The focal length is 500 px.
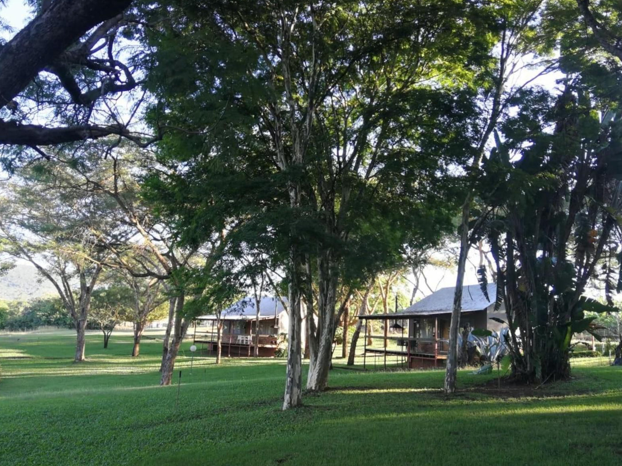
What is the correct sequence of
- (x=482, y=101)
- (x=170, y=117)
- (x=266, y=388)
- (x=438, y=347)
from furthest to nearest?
(x=438, y=347) > (x=266, y=388) > (x=482, y=101) > (x=170, y=117)

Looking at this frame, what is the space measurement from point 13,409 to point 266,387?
6.78m

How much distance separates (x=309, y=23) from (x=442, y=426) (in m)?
9.20

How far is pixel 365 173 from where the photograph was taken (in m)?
14.0

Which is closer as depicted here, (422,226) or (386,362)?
(422,226)

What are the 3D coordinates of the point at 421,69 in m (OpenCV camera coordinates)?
(2.87, -4.24, 13.05)

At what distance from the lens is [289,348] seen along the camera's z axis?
10.5m

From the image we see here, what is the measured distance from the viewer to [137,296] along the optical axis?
41.3m

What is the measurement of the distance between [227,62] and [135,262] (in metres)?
26.6

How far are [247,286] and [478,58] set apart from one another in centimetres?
777

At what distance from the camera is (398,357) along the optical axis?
36141 millimetres

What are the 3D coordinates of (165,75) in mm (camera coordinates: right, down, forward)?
(-2035, -2204, 7006)

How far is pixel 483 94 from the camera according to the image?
12434 millimetres

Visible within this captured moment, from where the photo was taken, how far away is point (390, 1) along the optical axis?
11.8 meters

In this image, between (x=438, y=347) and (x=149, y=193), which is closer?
(x=149, y=193)

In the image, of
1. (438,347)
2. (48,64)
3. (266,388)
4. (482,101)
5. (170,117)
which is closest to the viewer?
(48,64)

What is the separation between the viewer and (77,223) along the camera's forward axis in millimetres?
22922

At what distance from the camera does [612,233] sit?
1372 centimetres

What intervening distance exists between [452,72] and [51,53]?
10.8 meters

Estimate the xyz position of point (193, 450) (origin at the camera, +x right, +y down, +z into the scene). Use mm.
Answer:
(-1726, 3199, 7357)

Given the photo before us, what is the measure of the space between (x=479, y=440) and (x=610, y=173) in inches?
361

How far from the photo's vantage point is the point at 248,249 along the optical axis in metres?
9.28
